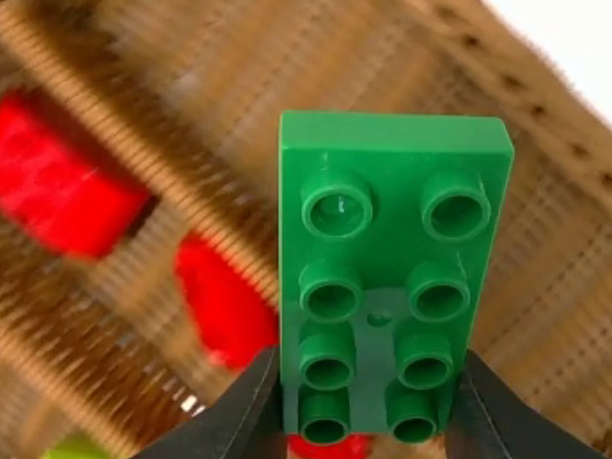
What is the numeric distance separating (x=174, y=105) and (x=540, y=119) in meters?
0.143

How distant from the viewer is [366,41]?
0.806ft

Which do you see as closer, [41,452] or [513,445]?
[513,445]

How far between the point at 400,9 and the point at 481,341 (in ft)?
0.405

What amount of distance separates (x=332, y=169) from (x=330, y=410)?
0.049 meters

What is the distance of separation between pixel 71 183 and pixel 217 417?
168 mm

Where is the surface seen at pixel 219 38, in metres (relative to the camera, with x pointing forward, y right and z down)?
(0.262, -0.031, -0.070)

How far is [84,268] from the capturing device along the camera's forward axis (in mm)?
298

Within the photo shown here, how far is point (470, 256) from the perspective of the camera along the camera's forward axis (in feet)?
0.356

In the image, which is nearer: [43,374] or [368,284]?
[368,284]

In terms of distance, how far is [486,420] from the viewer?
0.318 ft

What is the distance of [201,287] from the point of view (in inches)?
9.91

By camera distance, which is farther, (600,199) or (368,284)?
(600,199)

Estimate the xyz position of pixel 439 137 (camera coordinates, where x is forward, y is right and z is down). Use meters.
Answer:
(0.102, 0.020, -0.014)

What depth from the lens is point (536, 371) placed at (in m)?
0.254

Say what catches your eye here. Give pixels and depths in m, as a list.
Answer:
- wicker tray (607, 279): 0.238 m
- green eight-stud plate (385, 270): 0.110 m

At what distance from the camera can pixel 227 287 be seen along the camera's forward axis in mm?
250

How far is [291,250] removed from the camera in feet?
0.360
